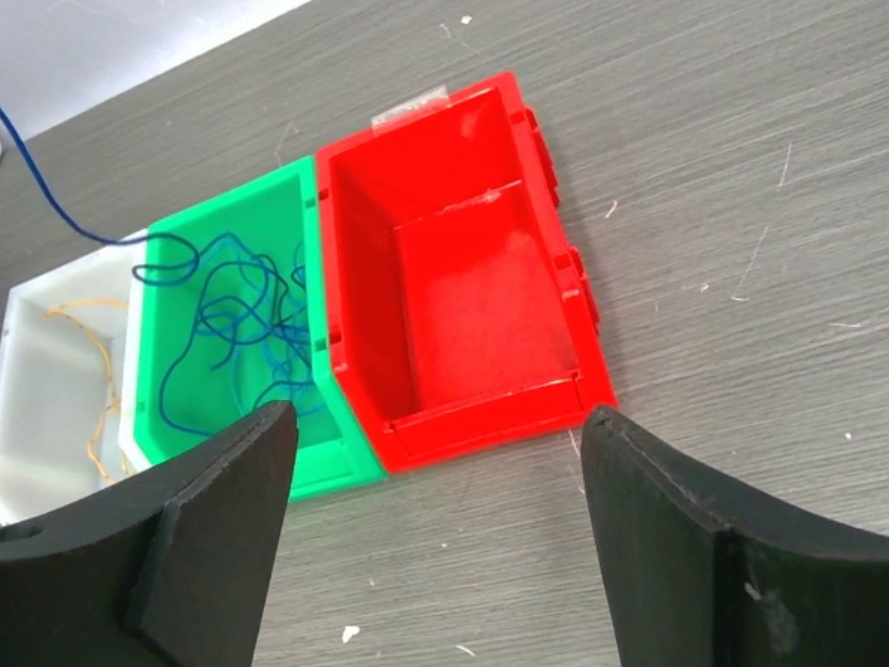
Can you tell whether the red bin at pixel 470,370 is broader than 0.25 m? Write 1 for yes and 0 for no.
0

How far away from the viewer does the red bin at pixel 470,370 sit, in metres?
0.365 m.

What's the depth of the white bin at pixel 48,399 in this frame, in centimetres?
42.4 cm.

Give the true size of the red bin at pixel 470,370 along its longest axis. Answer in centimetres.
18.0 cm.

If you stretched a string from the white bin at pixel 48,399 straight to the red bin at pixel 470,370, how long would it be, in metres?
0.285 m.

